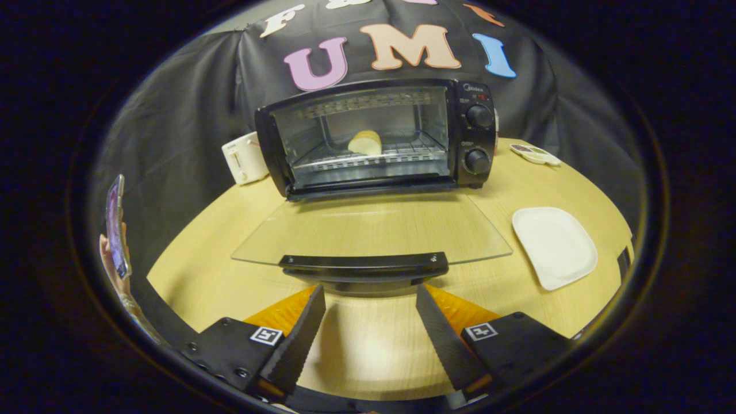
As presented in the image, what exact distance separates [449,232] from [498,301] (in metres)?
0.117

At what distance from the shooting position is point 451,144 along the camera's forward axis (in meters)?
0.242

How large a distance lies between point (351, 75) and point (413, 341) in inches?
34.35

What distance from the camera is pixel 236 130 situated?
0.690 metres

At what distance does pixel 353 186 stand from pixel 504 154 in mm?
464

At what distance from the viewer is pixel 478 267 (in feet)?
0.566

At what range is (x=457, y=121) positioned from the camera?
0.209 meters

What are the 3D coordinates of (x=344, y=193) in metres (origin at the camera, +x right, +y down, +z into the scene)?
(-0.045, -0.038, 0.292)

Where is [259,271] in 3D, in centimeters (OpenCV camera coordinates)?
(-15.4, 8.8, 21.1)

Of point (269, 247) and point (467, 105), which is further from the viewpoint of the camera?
point (269, 247)

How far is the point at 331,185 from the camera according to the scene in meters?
0.294

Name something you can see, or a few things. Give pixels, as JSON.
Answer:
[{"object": "white plate", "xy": [555, 246]}, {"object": "lowered glass door", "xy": [371, 230]}]

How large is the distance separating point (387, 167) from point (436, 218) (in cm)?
13.9

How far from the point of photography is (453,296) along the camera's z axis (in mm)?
112

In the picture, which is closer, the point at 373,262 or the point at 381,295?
the point at 373,262

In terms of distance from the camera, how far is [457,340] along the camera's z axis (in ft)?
0.203

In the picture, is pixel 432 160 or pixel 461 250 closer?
pixel 461 250

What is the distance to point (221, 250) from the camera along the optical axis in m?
0.256
